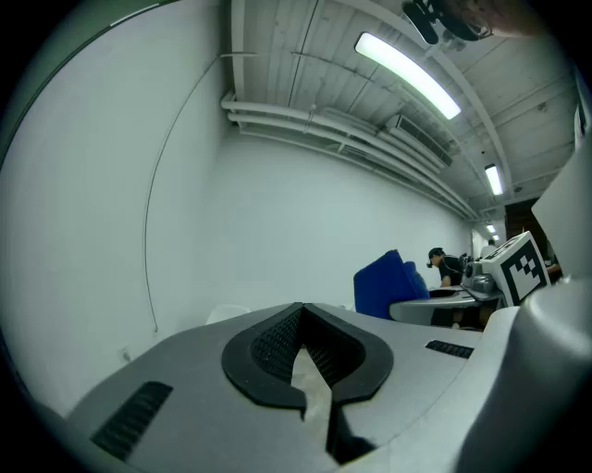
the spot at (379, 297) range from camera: 17 centimetres.
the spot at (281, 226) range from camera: 152 centimetres.
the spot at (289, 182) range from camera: 157 centimetres.
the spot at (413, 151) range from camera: 136 centimetres.
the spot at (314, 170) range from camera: 165 centimetres.
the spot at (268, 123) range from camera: 127 centimetres.
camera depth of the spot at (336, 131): 139 centimetres.
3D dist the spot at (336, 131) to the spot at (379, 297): 182 centimetres.
